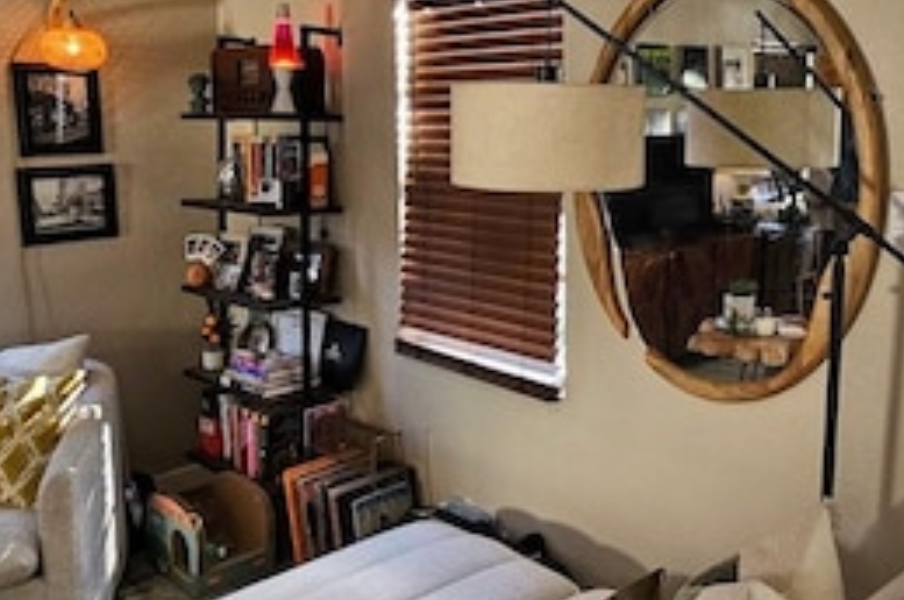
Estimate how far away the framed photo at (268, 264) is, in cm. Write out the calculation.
Opposite edges: (267, 226), (263, 301)
Physical span: about 27.2 cm
Span in the image = sqrt((267 - 263)^2 + (301 - 226)^2) = 75 px
Focal length: about 920 px
Depth = focal length * physical span / span in the image = 920 * 27.2 / 75 = 333.7 cm
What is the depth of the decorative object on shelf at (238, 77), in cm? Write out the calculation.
Opposite edges: (242, 40), (242, 116)
Physical span: about 26.2 cm
Span in the image = 116 - 40 = 76 px
Depth = focal length * physical span / span in the image = 920 * 26.2 / 76 = 317.2 cm
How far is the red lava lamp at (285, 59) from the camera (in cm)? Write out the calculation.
Opposite edges: (280, 4), (290, 113)
Physical span: about 36.3 cm
Span in the image = sqrt((290 - 280)^2 + (113 - 4)^2) = 109 px
Depth = focal length * physical span / span in the image = 920 * 36.3 / 109 = 306.4 cm
